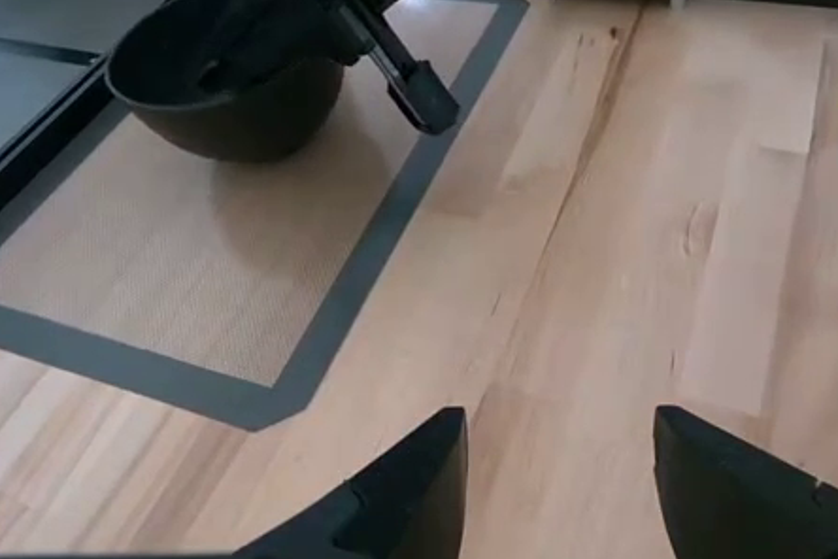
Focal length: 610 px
- Is the black bowl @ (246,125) leftward or rightward of the gripper?
- Left
- What is the depth gap between the gripper fingertips and the black bowl, along the approach direction only? [cm] No need to be exact.
- 28 centimeters
